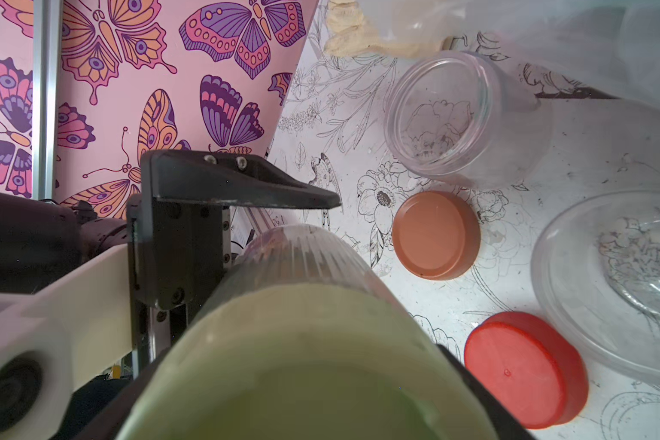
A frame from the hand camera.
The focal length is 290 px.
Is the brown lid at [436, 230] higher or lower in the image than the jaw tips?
higher
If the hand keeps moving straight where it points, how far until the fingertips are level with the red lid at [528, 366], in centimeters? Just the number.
7.1
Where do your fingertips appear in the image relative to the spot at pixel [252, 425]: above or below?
above
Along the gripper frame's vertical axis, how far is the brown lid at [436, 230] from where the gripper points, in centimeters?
down 6.1
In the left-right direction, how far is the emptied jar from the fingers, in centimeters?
right 10.4
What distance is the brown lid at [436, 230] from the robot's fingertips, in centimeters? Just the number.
22.5
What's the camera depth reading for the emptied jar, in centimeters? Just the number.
18.3
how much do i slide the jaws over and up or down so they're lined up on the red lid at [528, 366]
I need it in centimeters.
right 15.6 / down 9.9
